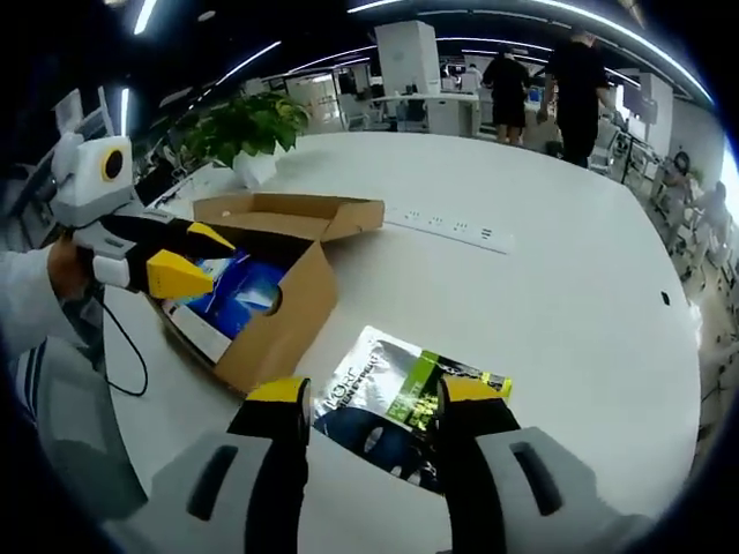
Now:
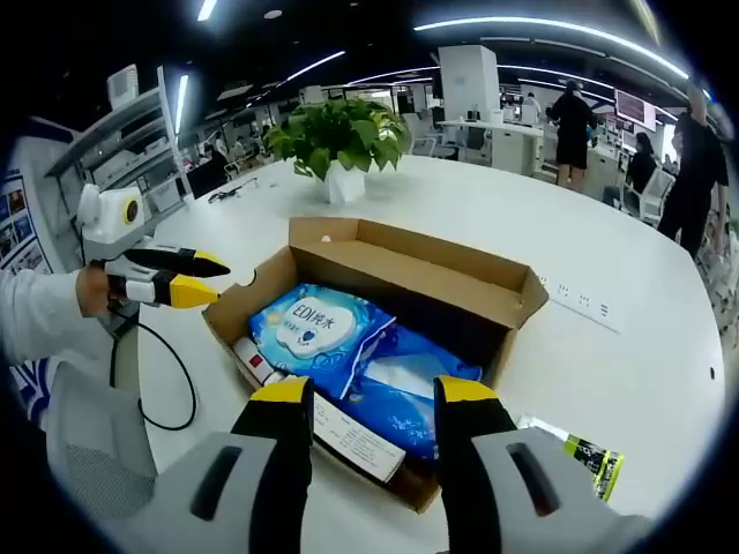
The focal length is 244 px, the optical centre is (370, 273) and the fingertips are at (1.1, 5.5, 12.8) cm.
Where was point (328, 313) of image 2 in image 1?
[213, 263]
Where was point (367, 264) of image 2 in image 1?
[243, 223]
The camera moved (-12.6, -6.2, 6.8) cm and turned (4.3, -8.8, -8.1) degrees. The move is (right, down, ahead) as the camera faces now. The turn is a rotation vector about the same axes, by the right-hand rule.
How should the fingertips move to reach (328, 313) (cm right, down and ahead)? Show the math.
Same point in image 1: (213, 263)
Lens distortion: too large to triangulate
Depth ≈ 26.2 cm
Right of the camera = (x − centre x) × depth ÷ focal length = (328 − 370) × 26.2 ÷ 244 = -4.5 cm
Down from the camera = (y − centre y) × depth ÷ focal length = (313 − 273) × 26.2 ÷ 244 = 4.3 cm
From the fingertips = (right, down, depth) − fingertips = (-4.5, 4.3, 26.2) − (1.1, 5.5, 12.8) = (-5.6, -1.2, 13.4) cm
If I closed now, would that point be between the fingertips? no
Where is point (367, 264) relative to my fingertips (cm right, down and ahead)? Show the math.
Same point in image 1: (243, 223)
Lens distortion: too large to triangulate
Depth ≈ 28.4 cm
Right of the camera ≈ -0.4 cm
Down from the camera ≈ -0.9 cm
From the fingertips = (right, down, depth) − fingertips = (-0.4, -0.9, 28.4) − (1.1, 5.5, 12.8) = (-1.5, -6.4, 15.6) cm
If I closed now, would that point be between the fingertips? no
